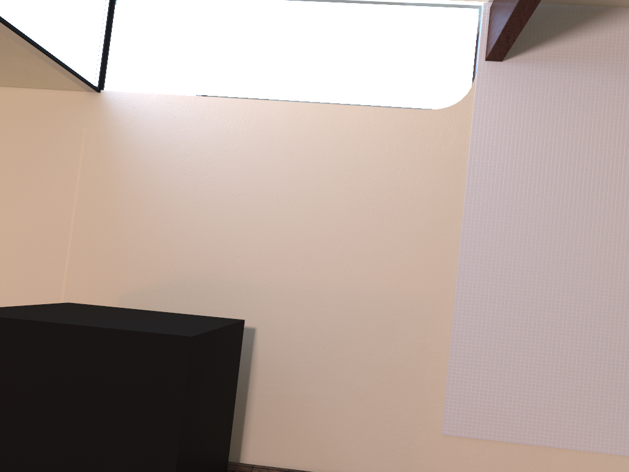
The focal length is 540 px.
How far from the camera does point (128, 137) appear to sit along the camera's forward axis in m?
2.99

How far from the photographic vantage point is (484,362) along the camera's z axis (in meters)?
2.76

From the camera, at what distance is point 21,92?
307cm

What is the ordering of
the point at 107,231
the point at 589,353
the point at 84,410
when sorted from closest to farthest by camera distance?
1. the point at 84,410
2. the point at 589,353
3. the point at 107,231

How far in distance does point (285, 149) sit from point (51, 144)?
4.31 feet

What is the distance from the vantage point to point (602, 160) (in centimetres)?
276

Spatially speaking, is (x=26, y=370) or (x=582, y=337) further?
(x=582, y=337)

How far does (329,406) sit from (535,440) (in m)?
1.04

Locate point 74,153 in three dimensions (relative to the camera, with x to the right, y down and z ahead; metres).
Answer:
(-1.33, -0.57, 3.01)

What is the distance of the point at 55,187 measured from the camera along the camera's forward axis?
3.00m

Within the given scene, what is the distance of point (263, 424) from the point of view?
2.86 meters

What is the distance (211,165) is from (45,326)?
1393 millimetres

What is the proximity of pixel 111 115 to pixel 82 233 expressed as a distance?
0.67m

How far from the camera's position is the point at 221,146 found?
2.95 m

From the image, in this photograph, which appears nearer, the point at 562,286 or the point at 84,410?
the point at 84,410

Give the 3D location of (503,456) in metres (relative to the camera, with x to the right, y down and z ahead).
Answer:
(0.95, 1.01, 2.75)

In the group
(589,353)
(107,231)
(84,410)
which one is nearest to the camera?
(84,410)

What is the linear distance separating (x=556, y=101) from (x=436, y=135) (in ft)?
2.08

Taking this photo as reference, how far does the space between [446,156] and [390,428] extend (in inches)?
56.5

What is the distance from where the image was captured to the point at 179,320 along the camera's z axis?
2.24 metres

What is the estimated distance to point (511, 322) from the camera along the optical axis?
2.75m

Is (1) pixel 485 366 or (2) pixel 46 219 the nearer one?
(1) pixel 485 366

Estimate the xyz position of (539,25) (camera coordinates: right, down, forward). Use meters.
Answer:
(1.18, -1.22, 2.86)
